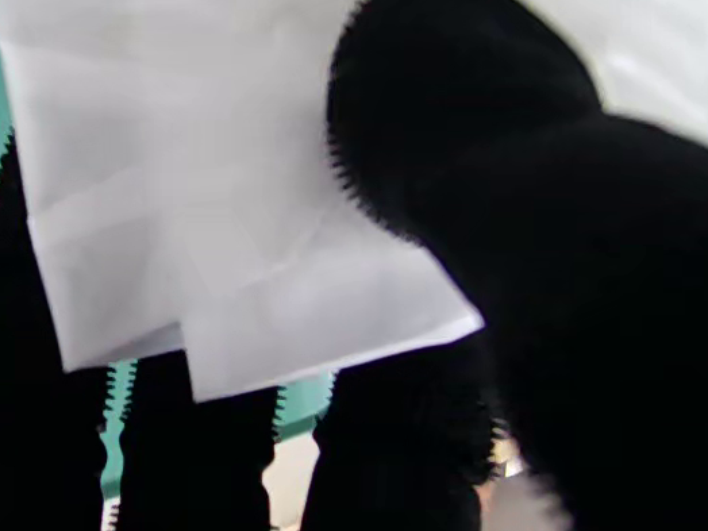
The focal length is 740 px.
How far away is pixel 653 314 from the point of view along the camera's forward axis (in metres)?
0.055

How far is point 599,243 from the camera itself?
0.058 metres

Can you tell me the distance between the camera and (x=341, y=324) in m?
0.097

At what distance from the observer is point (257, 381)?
96 millimetres

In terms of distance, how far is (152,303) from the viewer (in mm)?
89

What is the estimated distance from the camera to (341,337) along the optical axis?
3.84 inches

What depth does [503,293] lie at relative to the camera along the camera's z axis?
6.1 cm

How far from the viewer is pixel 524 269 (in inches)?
2.37
